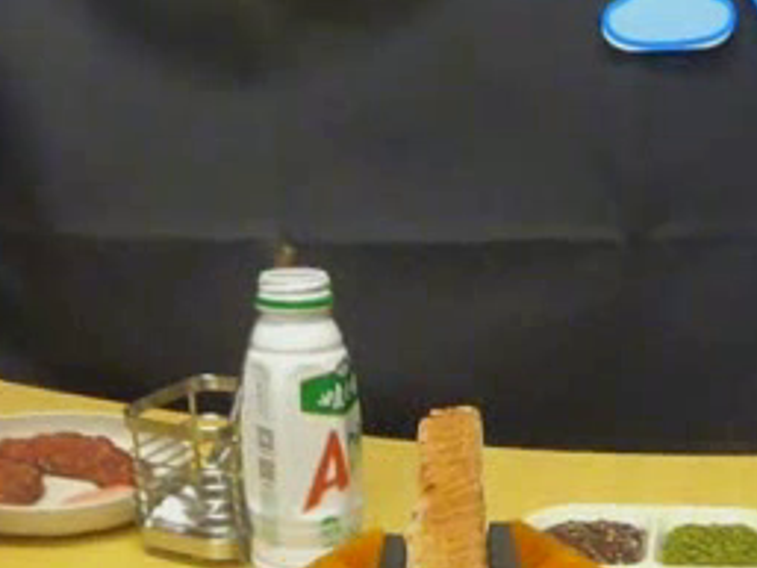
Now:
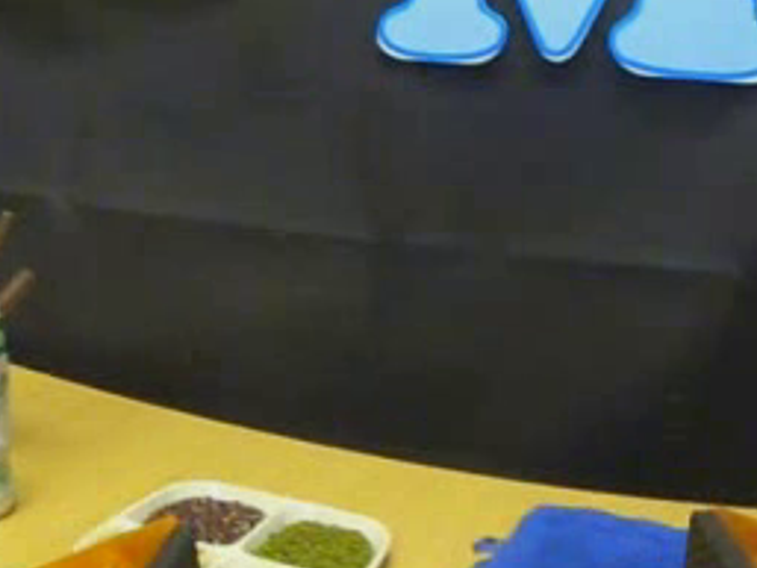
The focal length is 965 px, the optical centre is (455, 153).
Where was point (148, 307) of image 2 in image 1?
[397, 337]
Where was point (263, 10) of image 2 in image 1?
[466, 16]
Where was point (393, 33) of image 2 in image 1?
[619, 26]
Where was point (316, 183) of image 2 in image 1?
[570, 185]
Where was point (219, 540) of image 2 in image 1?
[621, 559]
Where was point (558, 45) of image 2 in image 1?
out of view
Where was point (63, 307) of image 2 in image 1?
hidden
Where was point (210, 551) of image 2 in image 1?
out of view
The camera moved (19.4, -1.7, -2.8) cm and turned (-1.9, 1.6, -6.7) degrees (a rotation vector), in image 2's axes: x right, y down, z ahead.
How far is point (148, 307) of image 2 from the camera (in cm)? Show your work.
Match in image 1: (397, 337)
Lens distortion: too large to triangulate
Depth by eye ≈ 85.9 cm
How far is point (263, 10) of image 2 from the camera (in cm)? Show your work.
Match in image 1: (466, 16)
Lens distortion: too large to triangulate
Depth by eye ≈ 84.8 cm
